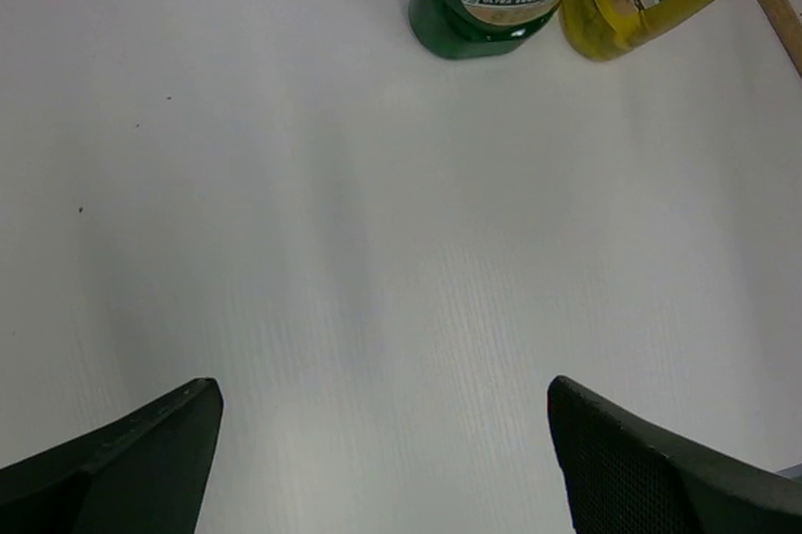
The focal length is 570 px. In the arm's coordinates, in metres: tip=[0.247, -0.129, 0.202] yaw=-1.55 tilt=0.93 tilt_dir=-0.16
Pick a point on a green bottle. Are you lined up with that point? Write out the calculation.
Green bottle: at (465, 13)
Where the gripper would land if lowered straight down: (306, 365)
Offset right in the image ~ 0.079 m
Offset up in the image ~ 0.189 m
Image right, in the arm's axes = (cos(yaw), sin(yaw)) = (cos(-1.55), sin(-1.55)) = (0.021, -1.000)
Image up, in the arm's axes = (-sin(yaw), cos(yaw)) = (1.000, 0.021)
Move = offset right * image right + offset up * image up = 0.079 * (0.021, -1.000) + 0.189 * (1.000, 0.021) = (0.191, -0.075) m
Goal = tip + move = (0.247, -0.129) + (0.191, -0.075) = (0.438, -0.204) m
Distance to move = sqrt(0.191**2 + (-0.075)**2) = 0.205 m
Lined up (within 0.02 m)? 0.205 >= 0.02, so no
